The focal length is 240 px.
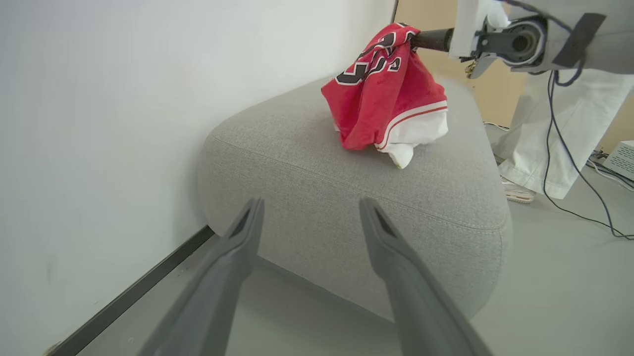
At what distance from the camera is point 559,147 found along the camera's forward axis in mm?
787

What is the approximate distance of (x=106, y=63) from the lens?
324mm

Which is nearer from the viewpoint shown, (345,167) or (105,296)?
(345,167)

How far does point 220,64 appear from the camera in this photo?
49.8 cm

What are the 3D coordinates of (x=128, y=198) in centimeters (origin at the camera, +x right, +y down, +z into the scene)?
(-33.3, 4.9, 42.1)

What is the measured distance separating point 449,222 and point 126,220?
1.755 ft

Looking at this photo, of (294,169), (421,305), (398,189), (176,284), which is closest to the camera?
(421,305)

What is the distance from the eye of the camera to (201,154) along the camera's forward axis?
1.547 feet

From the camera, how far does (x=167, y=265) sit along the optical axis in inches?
21.68

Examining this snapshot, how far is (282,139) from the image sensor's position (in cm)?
41.5

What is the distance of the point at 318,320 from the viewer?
0.506 m

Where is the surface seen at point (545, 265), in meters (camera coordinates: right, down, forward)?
(0.689, 0.285, 0.697)

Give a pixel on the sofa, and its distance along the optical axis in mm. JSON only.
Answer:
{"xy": [347, 198], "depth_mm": 355}

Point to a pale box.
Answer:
[619,157]

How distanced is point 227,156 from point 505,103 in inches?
75.15

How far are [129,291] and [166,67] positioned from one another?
17.60 inches

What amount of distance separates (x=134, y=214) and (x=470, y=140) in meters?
0.652

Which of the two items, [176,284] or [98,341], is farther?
[176,284]

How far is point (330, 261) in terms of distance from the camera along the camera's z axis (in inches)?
15.59
